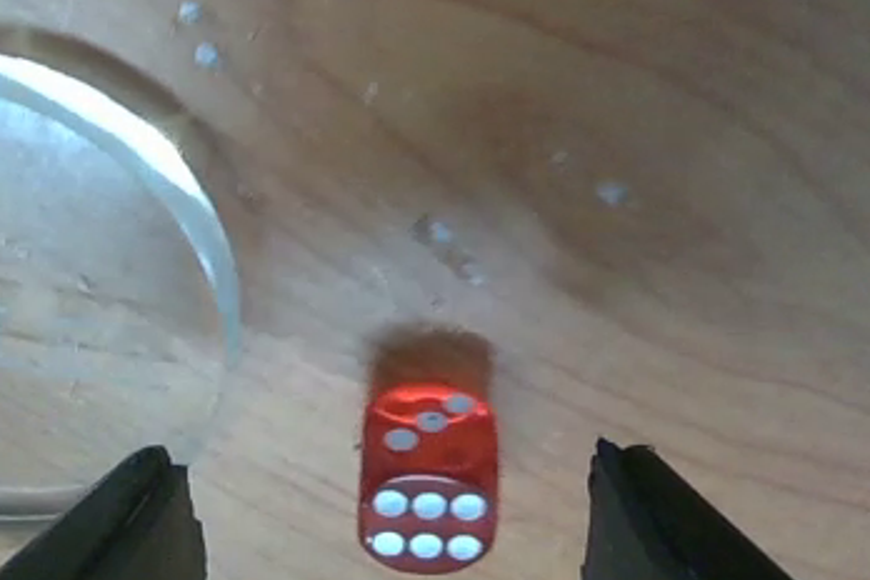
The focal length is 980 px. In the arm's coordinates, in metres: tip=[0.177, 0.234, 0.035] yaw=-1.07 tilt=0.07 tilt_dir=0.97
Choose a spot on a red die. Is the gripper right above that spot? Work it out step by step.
Red die: at (431, 446)
Going straight down, the gripper lands at: (397, 347)
Offset right in the image ≈ 0.004 m
Offset up in the image ≈ -0.007 m
Image right, in the arm's axes = (cos(yaw), sin(yaw)) = (cos(-1.07), sin(-1.07)) = (0.480, -0.877)
Image up, in the arm's axes = (-sin(yaw), cos(yaw)) = (0.877, 0.480)
Move = offset right × image right + offset up × image up = 0.004 × (0.480, -0.877) + (-0.007) × (0.877, 0.480) = (-0.004, -0.007) m
Goal = tip + move = (0.177, 0.234) + (-0.004, -0.007) = (0.173, 0.227) m
Distance to move = √((-0.004)² + (-0.007)²) = 0.008 m
Lined up (within 0.02 m)? 0.008 < 0.02, so yes
